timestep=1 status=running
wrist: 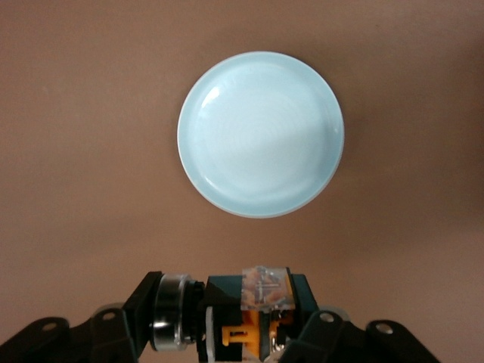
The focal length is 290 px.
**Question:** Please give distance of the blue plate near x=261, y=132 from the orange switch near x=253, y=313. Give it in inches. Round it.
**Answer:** My estimate is 10 inches.

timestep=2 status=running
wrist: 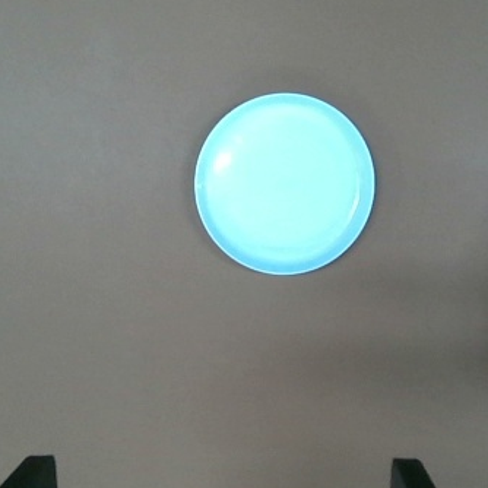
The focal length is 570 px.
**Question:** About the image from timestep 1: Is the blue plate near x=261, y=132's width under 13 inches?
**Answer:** Yes.

